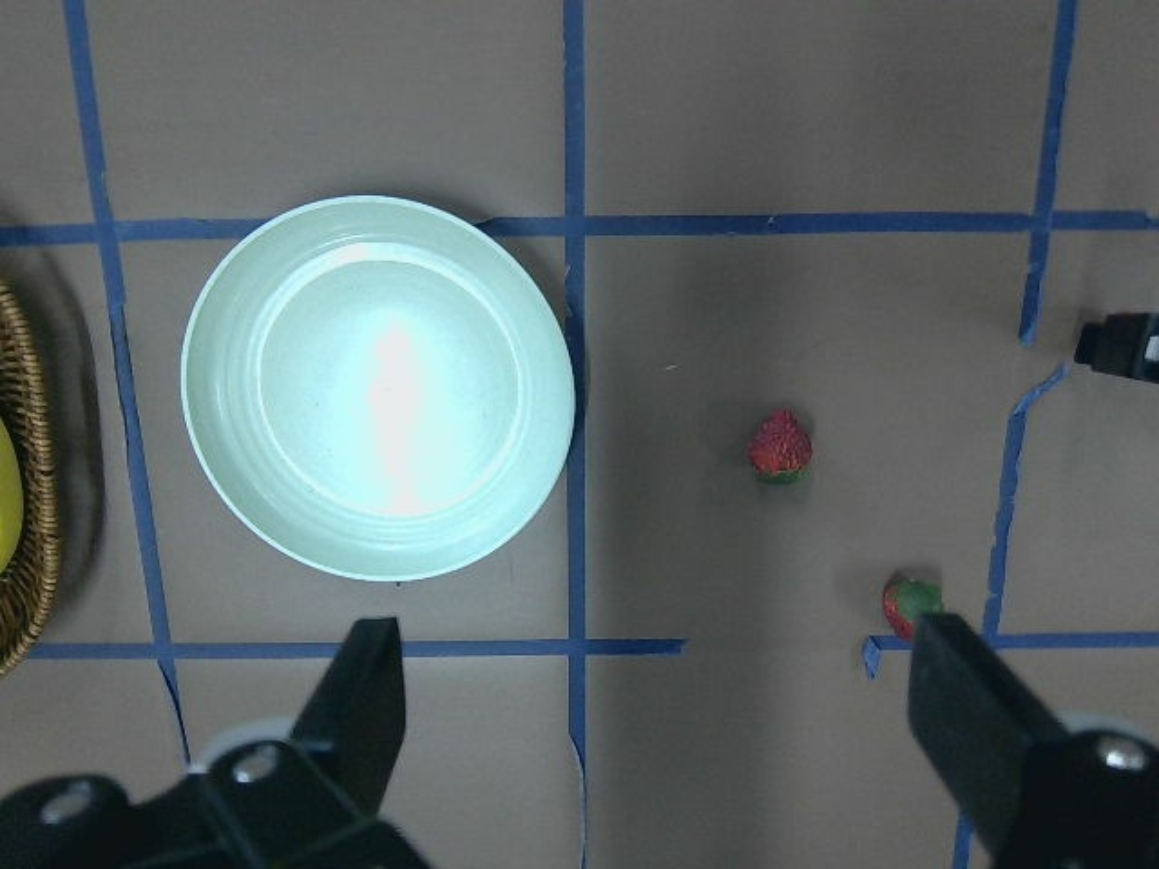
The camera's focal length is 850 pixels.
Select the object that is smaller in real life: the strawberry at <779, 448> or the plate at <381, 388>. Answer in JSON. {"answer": "strawberry"}
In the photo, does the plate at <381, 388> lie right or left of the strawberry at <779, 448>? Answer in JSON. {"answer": "left"}
